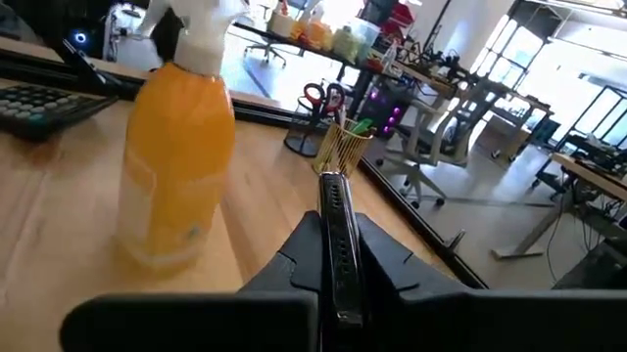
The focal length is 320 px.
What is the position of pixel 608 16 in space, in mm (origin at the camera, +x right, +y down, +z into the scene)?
(4266, -2294, 4542)

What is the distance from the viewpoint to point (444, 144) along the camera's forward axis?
2.534 meters

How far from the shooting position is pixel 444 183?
3489 millimetres

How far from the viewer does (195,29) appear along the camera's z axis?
22.6 centimetres

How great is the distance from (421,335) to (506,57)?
20.399 ft

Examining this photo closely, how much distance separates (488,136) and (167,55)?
5.632m

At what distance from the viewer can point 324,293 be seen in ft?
0.243

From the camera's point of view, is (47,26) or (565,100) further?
(565,100)

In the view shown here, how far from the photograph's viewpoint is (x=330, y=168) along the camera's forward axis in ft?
2.003

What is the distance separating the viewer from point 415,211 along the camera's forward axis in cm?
59.5

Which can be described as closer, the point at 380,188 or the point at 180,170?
the point at 180,170

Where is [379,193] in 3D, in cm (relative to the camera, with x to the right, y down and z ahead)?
(13.4, 3.7, 64.2)

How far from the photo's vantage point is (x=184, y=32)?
0.756 ft

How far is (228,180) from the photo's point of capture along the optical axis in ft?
1.600

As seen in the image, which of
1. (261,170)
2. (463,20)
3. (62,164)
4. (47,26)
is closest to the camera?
(47,26)

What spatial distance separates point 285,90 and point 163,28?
12.452 feet

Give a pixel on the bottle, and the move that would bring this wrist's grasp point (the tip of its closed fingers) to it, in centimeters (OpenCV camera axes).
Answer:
(177, 157), offset (-11.4, -3.1, 13.2)

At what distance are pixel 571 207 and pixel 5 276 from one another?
3.047m
